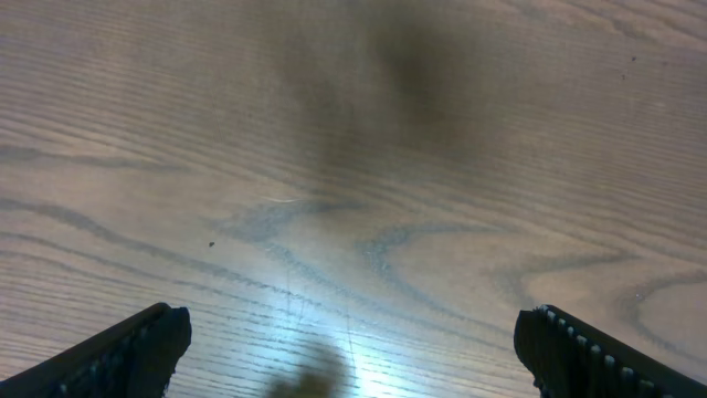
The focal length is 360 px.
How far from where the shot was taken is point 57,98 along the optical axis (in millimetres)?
280

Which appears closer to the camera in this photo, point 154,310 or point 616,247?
point 154,310

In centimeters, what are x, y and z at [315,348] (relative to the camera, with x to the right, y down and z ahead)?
(-3.1, 11.3, 27.2)

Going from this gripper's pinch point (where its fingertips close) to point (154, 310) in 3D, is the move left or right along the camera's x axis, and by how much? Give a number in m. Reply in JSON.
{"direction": "left", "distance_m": 0.046}

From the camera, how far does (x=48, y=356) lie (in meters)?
0.267

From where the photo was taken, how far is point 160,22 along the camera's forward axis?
288mm

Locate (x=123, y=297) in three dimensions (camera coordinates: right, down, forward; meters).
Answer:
(-0.177, 0.075, 0.271)

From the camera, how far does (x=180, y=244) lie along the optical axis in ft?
0.901

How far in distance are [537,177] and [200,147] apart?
26.8 cm

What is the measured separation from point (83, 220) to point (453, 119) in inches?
11.80

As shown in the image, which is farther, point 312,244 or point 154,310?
point 312,244

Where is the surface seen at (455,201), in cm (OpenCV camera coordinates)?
(7.9, 0.2, 28.3)

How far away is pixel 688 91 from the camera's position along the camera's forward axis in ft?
0.969

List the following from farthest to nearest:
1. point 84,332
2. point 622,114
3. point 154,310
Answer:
1. point 622,114
2. point 84,332
3. point 154,310

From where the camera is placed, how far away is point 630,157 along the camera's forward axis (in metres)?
0.290

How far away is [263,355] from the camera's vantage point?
0.271 m

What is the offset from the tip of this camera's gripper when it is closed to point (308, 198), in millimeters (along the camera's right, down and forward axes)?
(-36, -34, 185)

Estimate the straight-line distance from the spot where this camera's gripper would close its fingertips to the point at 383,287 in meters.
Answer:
0.186

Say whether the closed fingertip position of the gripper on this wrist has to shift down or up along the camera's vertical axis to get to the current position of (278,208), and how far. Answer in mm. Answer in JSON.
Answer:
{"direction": "up", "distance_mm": 27}

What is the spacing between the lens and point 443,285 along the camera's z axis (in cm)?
27.8

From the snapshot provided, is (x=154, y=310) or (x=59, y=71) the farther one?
(x=59, y=71)

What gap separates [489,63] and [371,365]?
10.14 inches

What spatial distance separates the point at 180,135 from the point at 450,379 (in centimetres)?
28.2

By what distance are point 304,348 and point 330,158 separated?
0.147m

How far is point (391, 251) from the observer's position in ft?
0.915

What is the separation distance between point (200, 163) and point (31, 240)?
0.141 metres

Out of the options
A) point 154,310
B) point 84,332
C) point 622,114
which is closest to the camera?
point 154,310
